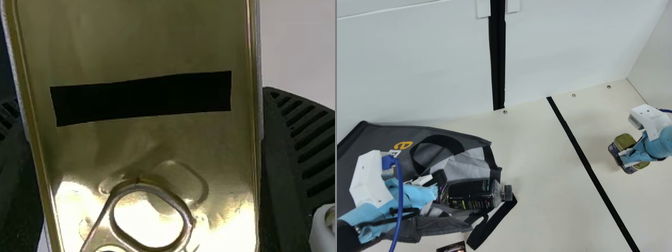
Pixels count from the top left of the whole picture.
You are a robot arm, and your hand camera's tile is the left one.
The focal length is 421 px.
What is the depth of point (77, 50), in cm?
9.3
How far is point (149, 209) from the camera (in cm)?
10.0
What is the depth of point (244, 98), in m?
0.097
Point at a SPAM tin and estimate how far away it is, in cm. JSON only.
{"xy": [130, 17], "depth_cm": 9.3}
